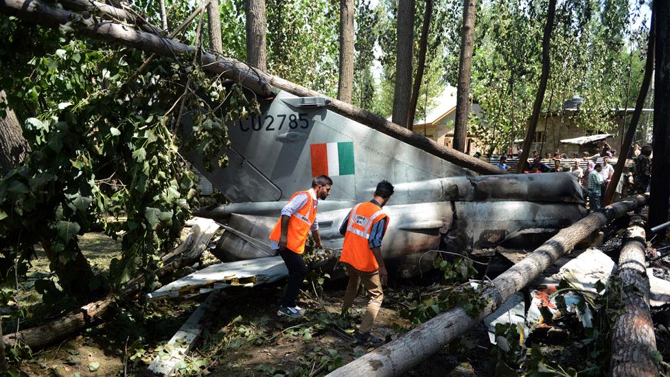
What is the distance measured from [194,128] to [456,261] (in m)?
3.03

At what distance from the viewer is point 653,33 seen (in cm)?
878

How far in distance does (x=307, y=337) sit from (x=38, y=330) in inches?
97.2

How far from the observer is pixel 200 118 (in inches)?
185

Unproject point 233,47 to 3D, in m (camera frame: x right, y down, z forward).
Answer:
(-5.04, -7.03, 22.89)

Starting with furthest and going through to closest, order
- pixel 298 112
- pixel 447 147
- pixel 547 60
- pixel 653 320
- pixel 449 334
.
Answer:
pixel 547 60, pixel 447 147, pixel 298 112, pixel 653 320, pixel 449 334

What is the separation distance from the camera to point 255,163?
6.09 meters

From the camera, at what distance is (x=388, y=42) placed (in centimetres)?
2517

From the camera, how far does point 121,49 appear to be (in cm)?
457

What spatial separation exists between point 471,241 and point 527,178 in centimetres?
129

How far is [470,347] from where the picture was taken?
178 inches

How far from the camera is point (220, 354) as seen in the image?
445 centimetres

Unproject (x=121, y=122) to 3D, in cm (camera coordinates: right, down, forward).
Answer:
(-201, -62, 433)

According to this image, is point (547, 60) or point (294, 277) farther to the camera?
point (547, 60)

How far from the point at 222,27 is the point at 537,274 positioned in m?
19.4

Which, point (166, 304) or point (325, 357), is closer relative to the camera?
point (325, 357)

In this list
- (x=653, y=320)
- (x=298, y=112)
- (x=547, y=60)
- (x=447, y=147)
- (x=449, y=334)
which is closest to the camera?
(x=449, y=334)

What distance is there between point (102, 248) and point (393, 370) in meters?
7.40

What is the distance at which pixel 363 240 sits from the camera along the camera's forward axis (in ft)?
15.6

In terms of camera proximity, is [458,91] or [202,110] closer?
[202,110]

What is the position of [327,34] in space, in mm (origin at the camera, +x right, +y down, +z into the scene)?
(-389, -8297, 24828)

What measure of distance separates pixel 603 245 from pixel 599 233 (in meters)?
1.04

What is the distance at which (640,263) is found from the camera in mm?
5402
